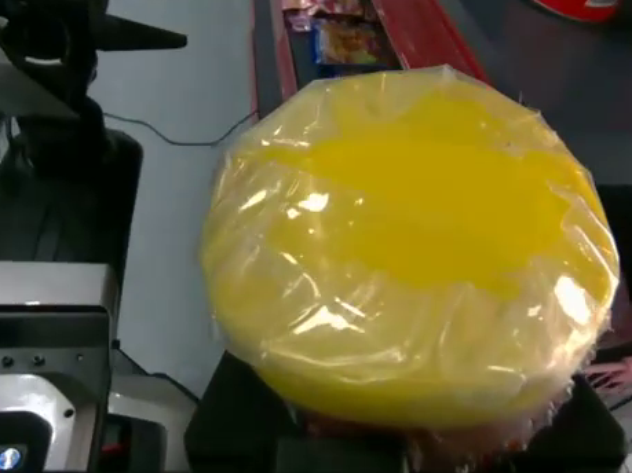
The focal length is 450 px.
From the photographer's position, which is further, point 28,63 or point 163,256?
point 163,256

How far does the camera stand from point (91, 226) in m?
0.50

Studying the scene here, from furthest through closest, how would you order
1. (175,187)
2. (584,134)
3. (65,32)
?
(175,187)
(65,32)
(584,134)

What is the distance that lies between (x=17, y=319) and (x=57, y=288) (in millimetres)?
42

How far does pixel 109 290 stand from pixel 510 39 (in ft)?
1.36

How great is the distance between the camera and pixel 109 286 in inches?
18.25

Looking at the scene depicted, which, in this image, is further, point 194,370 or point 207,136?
point 207,136

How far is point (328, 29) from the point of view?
97.3 cm

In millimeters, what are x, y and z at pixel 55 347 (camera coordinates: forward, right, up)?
(435, -246, -105)

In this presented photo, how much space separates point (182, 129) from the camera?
58.24 inches

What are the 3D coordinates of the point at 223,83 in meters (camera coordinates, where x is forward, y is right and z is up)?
(1.649, -0.334, 0.554)

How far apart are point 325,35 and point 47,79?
2.186 ft

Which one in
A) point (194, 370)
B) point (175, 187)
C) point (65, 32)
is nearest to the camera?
point (65, 32)

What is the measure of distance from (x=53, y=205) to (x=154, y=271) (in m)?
0.70

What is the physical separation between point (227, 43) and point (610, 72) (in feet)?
5.86

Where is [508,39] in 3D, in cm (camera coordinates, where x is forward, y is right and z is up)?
(24.1, 10.5, 10.8)

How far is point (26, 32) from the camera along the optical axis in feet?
1.28

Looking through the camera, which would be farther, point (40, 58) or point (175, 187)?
point (175, 187)

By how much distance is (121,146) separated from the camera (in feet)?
1.85

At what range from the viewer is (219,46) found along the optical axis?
1793 mm

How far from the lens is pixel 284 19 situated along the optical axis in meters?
1.04

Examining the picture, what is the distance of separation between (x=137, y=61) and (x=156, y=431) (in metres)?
1.44

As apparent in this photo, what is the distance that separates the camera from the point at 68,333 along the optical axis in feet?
1.43
